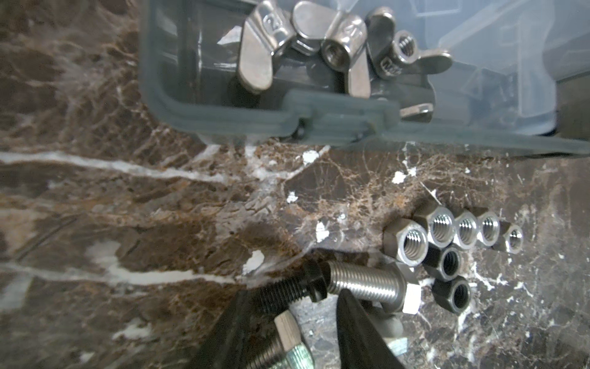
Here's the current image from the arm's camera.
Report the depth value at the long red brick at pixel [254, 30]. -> I don't see a long red brick.
Give the pixel coordinates of a black screw. -> [287, 291]
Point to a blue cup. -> I can't spot any blue cup.
